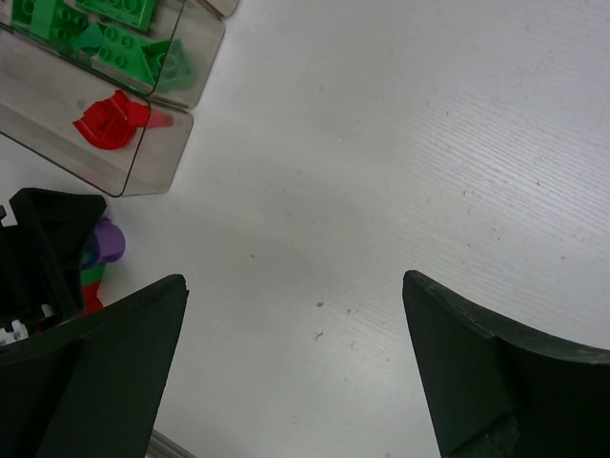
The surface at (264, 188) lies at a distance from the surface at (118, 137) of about 5.4 inches.
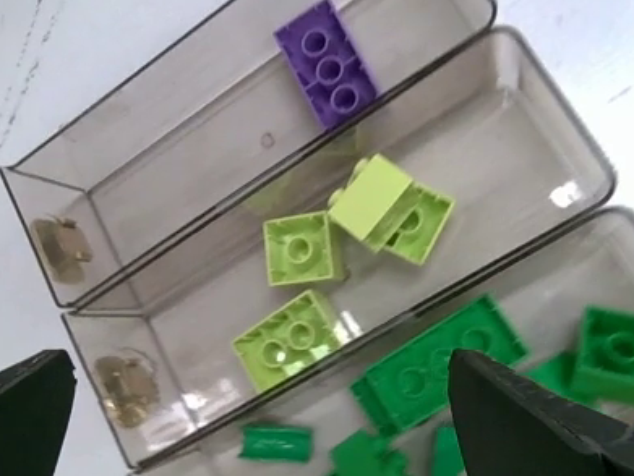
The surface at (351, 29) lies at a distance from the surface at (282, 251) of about 4.6 inches.
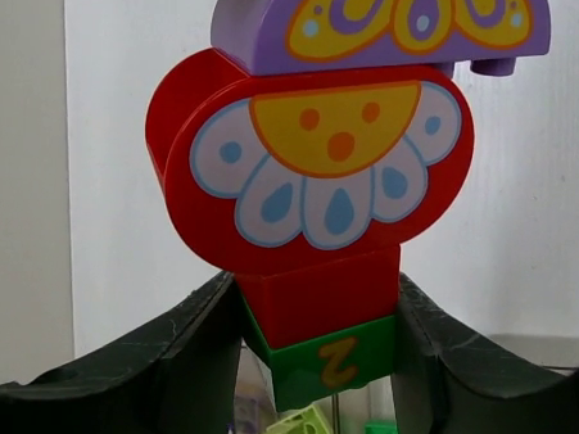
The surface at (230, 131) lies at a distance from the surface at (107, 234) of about 16.6 inches.
